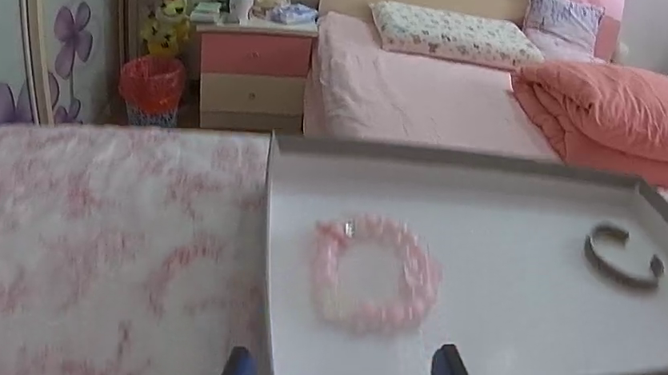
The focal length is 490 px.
<question>The nightstand at (256,66) or the shallow grey-white tray at (540,326), which one's closer?</question>
<answer>the shallow grey-white tray</answer>
<question>narrower than 15 centimetres, the pearl charm at (420,276)?</question>
<answer>yes</answer>
<question>Need depth of the pearl charm at (420,276) from the camera. (Unit: cm) A rough figure will do. Say it as you would aloud.</question>
<answer>twenty-seven centimetres</answer>
